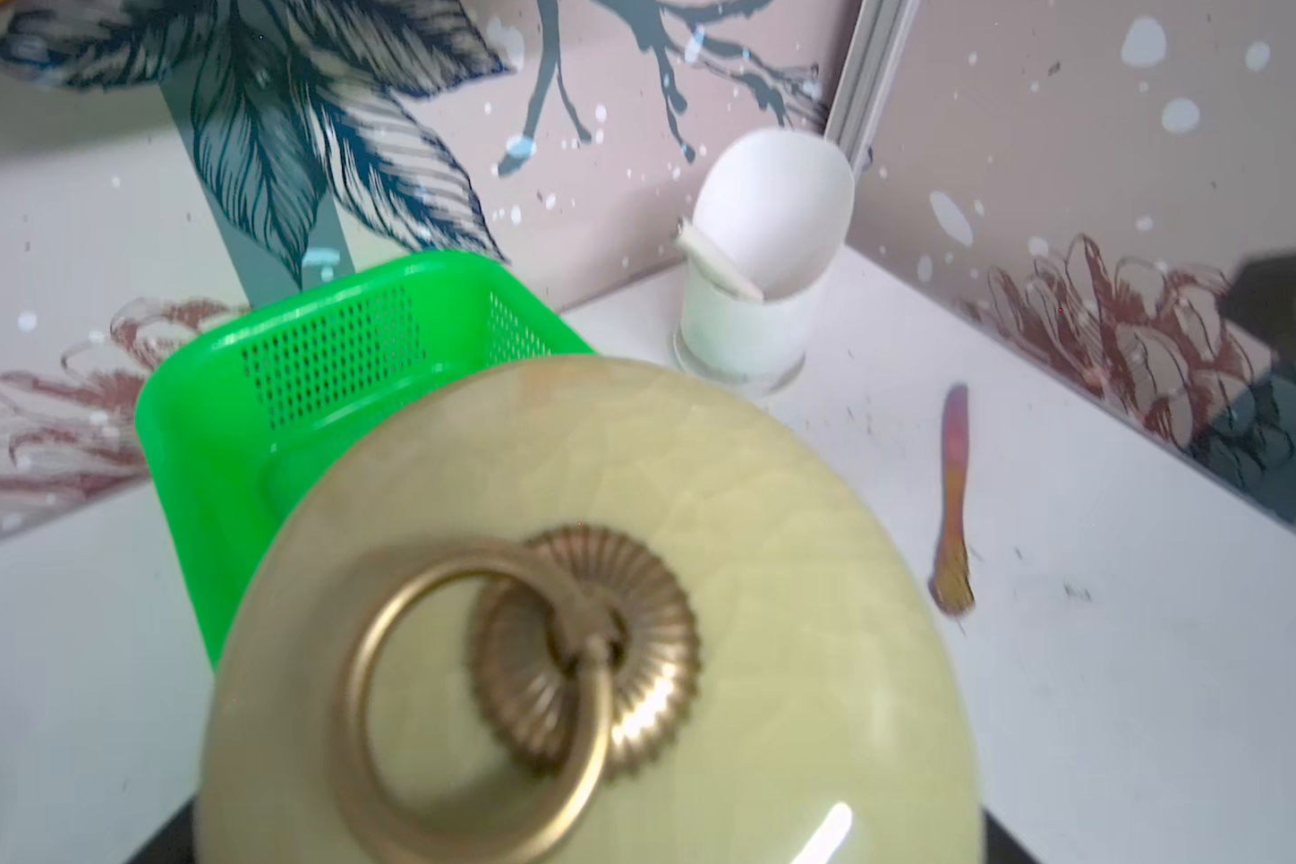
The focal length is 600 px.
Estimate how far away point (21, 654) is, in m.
0.370
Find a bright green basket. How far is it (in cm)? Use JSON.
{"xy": [264, 400], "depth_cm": 45.6}
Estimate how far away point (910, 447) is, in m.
0.496
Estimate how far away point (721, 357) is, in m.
0.498
